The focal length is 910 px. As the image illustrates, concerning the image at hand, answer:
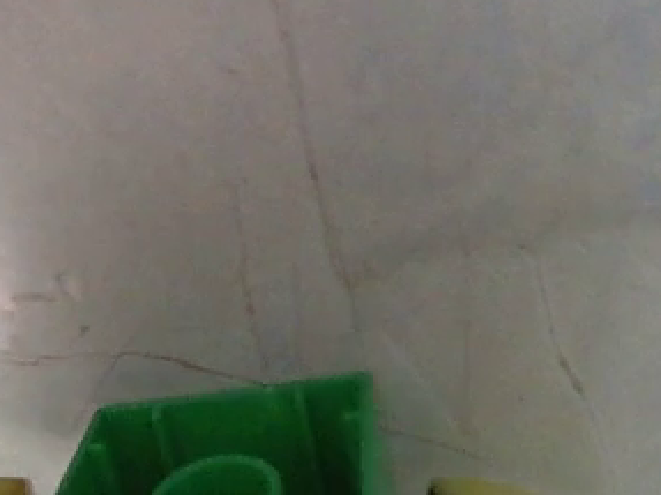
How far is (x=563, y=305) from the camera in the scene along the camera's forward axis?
0.10 meters

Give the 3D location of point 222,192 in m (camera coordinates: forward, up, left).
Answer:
(0.093, 0.006, 0.011)

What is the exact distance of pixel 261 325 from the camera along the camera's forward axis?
0.323 ft

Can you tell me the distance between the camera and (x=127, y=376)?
101mm

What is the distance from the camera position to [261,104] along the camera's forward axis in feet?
0.29

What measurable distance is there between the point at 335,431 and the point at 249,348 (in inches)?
0.52

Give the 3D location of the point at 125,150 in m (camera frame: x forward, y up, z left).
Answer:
(0.091, 0.010, 0.021)

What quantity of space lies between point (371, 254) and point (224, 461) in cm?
2.6

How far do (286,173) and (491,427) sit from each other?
36 millimetres

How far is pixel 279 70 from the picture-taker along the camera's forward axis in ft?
0.29

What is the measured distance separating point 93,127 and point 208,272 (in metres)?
0.02

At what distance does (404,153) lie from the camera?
0.299 feet

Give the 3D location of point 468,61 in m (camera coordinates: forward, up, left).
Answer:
(0.088, 0.018, -0.013)

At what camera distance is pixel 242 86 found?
8.9 centimetres

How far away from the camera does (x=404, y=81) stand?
0.290ft

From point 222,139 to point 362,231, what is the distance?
0.68 inches

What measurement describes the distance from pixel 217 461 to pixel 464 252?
1.27 inches

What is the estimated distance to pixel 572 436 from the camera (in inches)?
4.03
